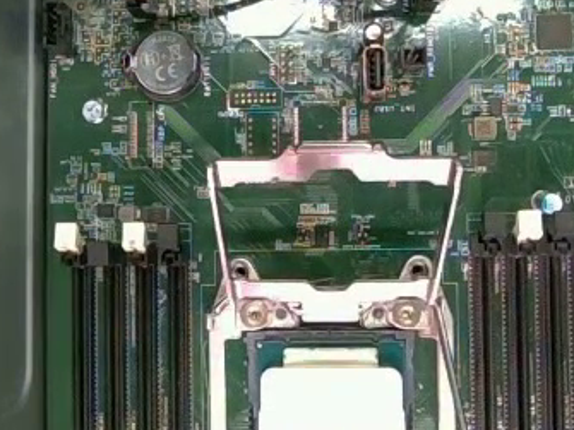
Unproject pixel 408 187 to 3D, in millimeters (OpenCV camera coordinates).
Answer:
(38, -9, 213)

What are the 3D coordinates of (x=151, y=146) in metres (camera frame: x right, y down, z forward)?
(-0.043, -0.022, 0.216)

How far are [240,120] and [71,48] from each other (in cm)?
6.0

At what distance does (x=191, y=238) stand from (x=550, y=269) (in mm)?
110

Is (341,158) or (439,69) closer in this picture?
(341,158)

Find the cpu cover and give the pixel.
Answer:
(336,170)

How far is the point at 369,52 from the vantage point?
20.4 centimetres

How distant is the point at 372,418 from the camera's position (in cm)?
20.5

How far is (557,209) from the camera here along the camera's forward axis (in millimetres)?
205

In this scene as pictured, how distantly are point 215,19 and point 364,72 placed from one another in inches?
2.04

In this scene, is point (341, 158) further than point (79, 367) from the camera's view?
No

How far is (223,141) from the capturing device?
0.705 ft

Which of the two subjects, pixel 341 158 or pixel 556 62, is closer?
pixel 341 158

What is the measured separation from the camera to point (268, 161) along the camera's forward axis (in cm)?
16.2

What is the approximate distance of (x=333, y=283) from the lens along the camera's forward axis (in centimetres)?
21.4

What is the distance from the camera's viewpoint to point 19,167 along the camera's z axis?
20.5cm

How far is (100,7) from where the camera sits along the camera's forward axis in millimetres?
216

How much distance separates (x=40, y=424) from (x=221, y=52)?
0.434ft
